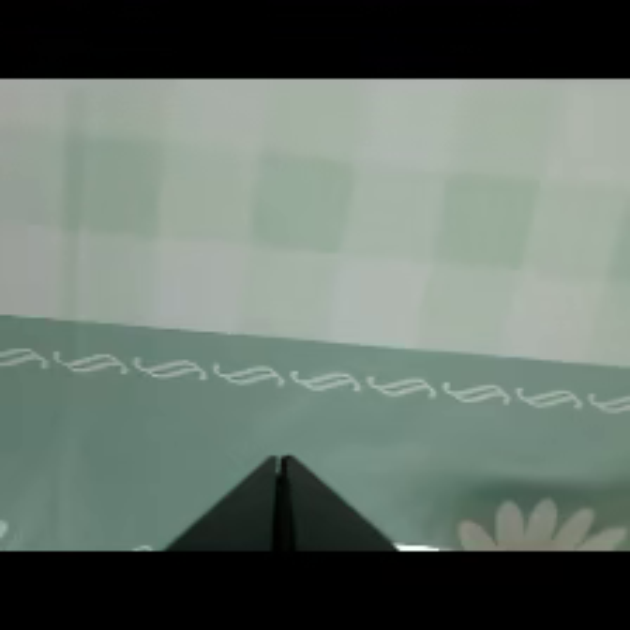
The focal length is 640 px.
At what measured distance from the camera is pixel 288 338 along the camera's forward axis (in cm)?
29.8

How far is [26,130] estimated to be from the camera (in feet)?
0.871

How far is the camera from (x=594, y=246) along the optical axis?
0.291 meters

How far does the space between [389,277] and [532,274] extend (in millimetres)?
66

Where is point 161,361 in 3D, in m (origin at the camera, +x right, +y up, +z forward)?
(-0.052, -0.005, 0.298)

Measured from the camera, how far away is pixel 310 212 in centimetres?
28.1

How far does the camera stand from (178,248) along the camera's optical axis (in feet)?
0.928

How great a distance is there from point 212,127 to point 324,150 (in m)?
0.048

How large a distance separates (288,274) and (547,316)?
0.402ft

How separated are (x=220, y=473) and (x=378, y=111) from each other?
0.598 feet

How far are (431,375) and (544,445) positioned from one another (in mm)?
70

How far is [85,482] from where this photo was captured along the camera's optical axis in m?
0.314

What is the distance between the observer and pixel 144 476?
315 mm

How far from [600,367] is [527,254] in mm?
69

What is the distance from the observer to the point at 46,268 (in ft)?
0.926

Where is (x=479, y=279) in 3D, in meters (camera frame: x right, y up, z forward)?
(0.094, 0.032, 0.294)

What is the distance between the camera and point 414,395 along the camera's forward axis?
1.016ft

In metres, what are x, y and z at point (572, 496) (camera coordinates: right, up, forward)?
(0.152, -0.075, 0.330)
